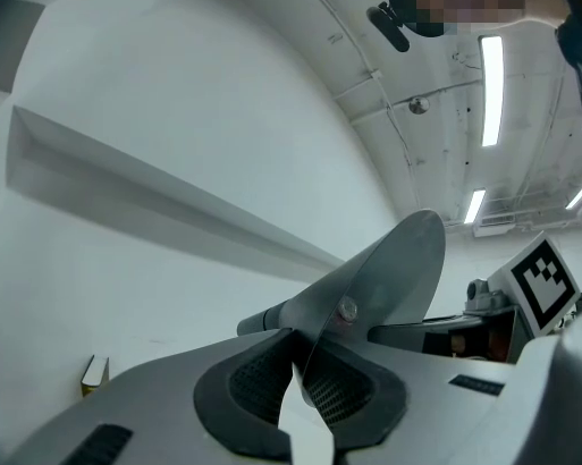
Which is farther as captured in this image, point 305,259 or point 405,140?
point 405,140

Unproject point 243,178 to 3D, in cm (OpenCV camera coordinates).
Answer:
(-15.2, -17.4, 53.2)

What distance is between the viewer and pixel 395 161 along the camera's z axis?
2.055 m

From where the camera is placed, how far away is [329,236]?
2.879 feet

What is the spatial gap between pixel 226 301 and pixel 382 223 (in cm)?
194.2

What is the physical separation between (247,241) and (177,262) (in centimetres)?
28.2

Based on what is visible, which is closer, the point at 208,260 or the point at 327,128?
the point at 208,260

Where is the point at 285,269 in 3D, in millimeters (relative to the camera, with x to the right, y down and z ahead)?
(-28, 178, 814)

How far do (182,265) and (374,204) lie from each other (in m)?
1.854

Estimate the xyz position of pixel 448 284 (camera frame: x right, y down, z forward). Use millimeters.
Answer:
(3786, 1176, 3107)

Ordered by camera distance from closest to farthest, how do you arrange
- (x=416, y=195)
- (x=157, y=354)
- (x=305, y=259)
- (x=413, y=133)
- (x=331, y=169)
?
1. (x=157, y=354)
2. (x=305, y=259)
3. (x=331, y=169)
4. (x=413, y=133)
5. (x=416, y=195)

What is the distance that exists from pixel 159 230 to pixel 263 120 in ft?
1.882

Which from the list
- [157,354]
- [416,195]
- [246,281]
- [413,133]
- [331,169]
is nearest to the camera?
[157,354]

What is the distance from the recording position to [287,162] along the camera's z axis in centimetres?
71.9

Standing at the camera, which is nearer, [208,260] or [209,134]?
[209,134]

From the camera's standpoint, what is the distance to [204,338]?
0.478 metres

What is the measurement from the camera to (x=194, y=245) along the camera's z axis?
52.7 cm

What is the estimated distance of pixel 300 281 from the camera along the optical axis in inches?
34.39

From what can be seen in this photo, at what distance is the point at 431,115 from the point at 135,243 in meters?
2.804

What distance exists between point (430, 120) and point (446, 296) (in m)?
3.828

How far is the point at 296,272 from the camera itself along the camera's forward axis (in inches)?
34.26

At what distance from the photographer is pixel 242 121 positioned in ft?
1.842

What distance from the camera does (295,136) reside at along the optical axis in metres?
0.803
